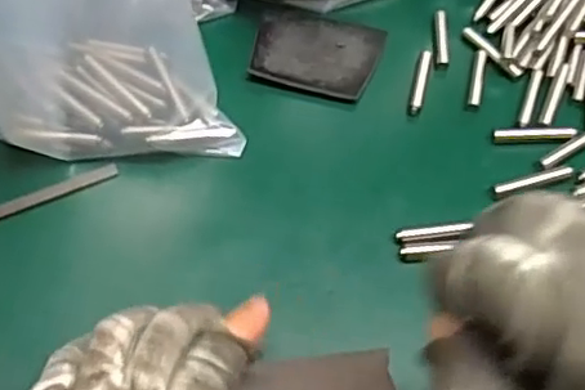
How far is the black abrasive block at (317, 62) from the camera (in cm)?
44.9
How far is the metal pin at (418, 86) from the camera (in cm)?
43.7
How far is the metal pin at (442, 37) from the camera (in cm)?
46.5
